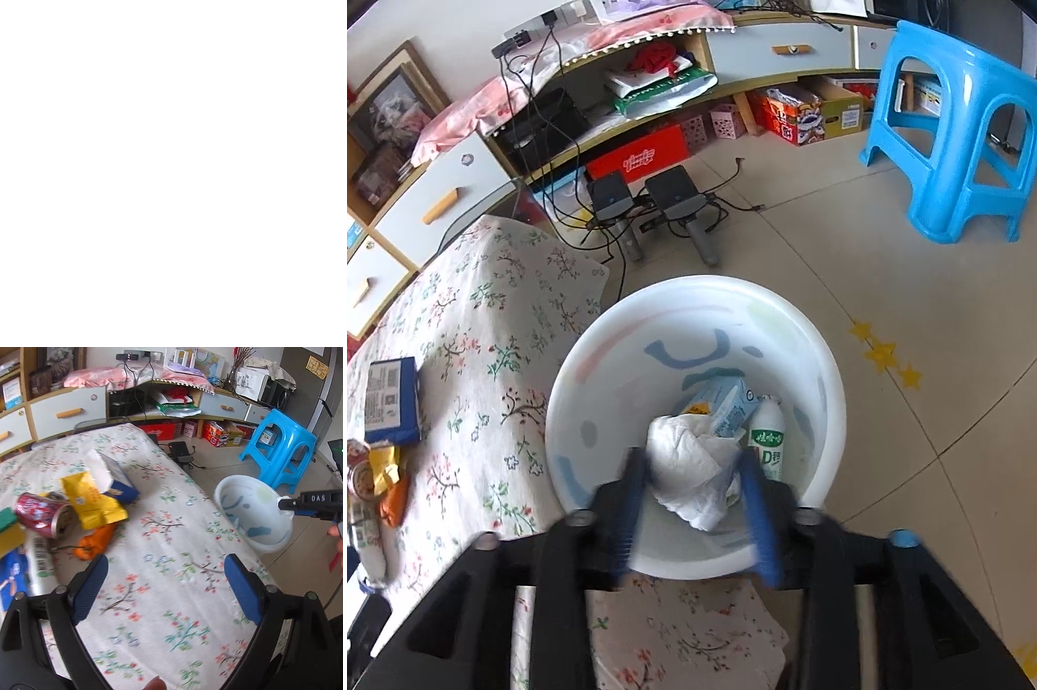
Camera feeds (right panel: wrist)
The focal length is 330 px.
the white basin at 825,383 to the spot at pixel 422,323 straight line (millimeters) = 413
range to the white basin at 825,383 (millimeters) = 165
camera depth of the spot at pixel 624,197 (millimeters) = 639
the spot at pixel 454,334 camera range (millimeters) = 256
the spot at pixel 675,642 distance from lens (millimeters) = 158
